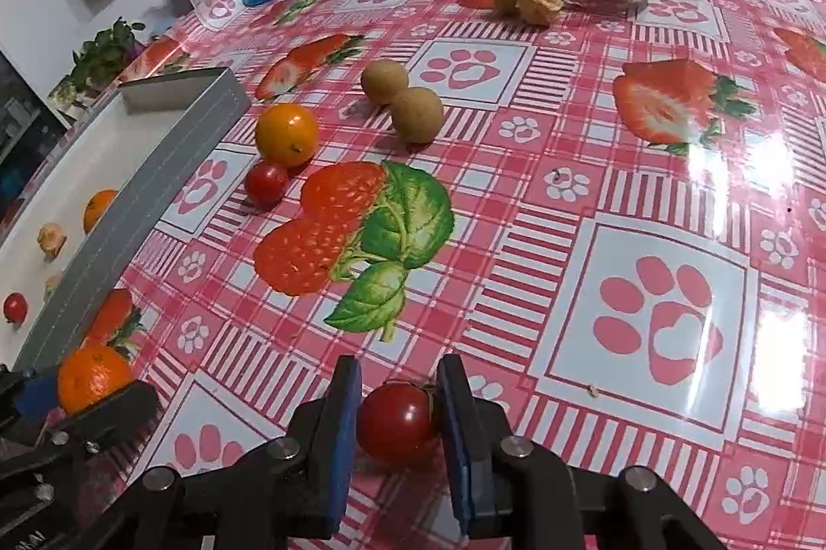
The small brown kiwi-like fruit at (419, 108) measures 24 mm across.
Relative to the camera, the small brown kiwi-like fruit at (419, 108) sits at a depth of 180 mm.
